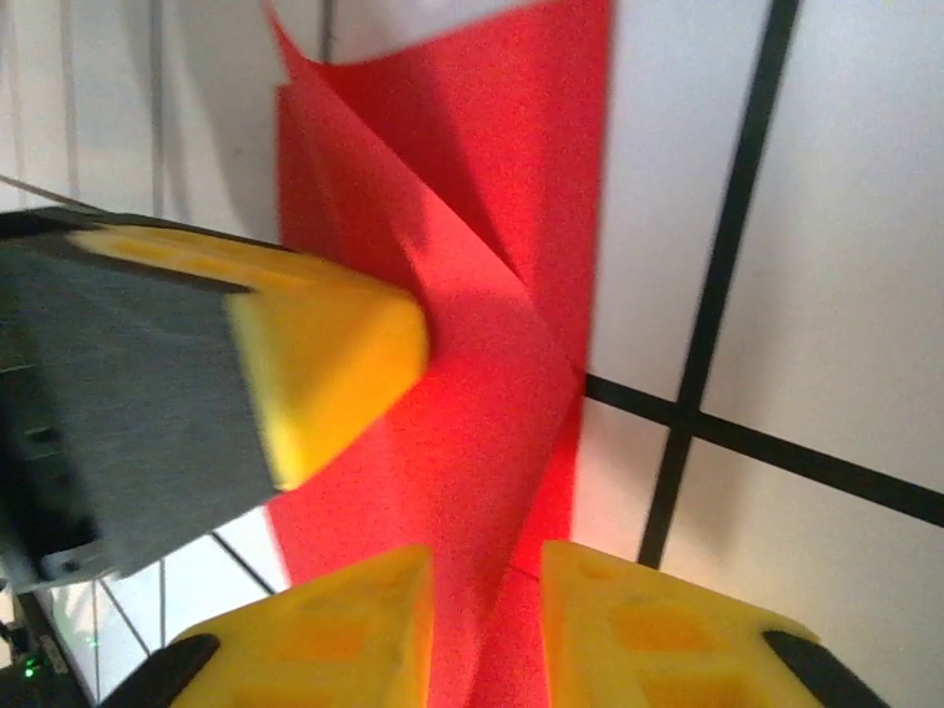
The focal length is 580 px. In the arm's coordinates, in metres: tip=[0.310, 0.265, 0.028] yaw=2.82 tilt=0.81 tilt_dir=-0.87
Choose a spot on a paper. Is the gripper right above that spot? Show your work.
Paper: pixel (487, 295)
Going straight down, the gripper lands at: (548, 542)
Error right in the image: about -0.011 m
Error up in the image: about 0.045 m
Image right, in the arm's axes = (cos(yaw), sin(yaw)) = (cos(2.82), sin(2.82)) = (-0.949, 0.316)
Image up, in the arm's axes = (-sin(yaw), cos(yaw)) = (-0.316, -0.949)
Move = error right * image right + error up * image up = -0.011 * (-0.949, 0.316) + 0.045 * (-0.316, -0.949) = (-0.004, -0.046) m
New position = tip + move = (0.310, 0.265) + (-0.004, -0.046) = (0.306, 0.219) m
Length of the move = sqrt((-0.004)^2 + (-0.046)^2) = 0.046 m
Lined up (within 0.02 m)? 0.046 >= 0.02, so no
